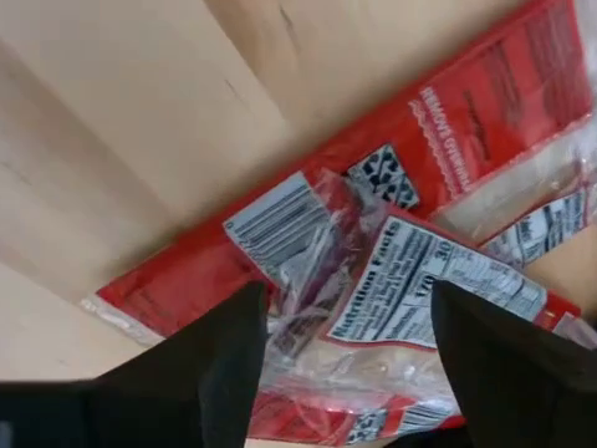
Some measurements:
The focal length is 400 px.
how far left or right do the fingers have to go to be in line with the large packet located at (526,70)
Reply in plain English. To be in line with the large packet located at (526,70), the fingertips should slide 6 centimeters to the right.
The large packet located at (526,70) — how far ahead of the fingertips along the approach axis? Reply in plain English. Projected onto the approach axis, the distance from the fingertips to the large packet located at (526,70) comes to 4 centimeters.
